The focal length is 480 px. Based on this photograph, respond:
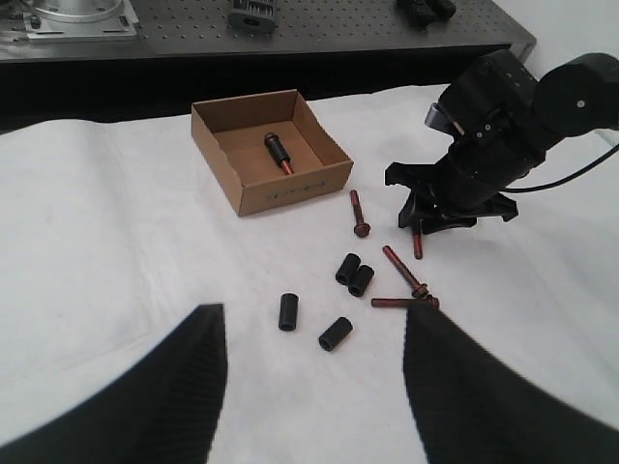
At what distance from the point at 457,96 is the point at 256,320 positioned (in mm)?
298

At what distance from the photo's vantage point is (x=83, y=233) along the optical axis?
499 millimetres

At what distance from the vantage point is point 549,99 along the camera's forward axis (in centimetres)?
40.9

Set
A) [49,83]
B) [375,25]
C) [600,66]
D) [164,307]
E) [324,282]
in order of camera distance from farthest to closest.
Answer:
[375,25]
[49,83]
[324,282]
[164,307]
[600,66]

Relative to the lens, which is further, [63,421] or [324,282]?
[324,282]

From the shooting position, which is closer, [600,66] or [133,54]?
[600,66]

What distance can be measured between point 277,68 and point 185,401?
0.690 meters

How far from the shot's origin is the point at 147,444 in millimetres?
67

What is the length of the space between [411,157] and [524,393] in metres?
0.655

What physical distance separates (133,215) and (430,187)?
1.086ft

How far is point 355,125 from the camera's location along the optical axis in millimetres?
730

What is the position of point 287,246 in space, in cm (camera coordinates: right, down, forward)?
(-2.6, 4.1, 55.1)

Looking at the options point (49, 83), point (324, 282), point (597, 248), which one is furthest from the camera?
point (597, 248)

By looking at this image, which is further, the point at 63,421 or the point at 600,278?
the point at 600,278

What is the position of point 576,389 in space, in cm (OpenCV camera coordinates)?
(28.6, 19.1, 51.7)

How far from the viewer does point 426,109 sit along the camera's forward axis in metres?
0.801

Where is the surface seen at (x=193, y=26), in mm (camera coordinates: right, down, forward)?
(-168, -268, 697)

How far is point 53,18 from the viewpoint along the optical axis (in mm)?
604

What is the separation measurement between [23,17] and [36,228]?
0.964 ft

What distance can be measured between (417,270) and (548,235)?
0.227 meters

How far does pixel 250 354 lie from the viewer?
0.457 m

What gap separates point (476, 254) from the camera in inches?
24.10

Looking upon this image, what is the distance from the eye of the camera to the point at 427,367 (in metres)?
0.100
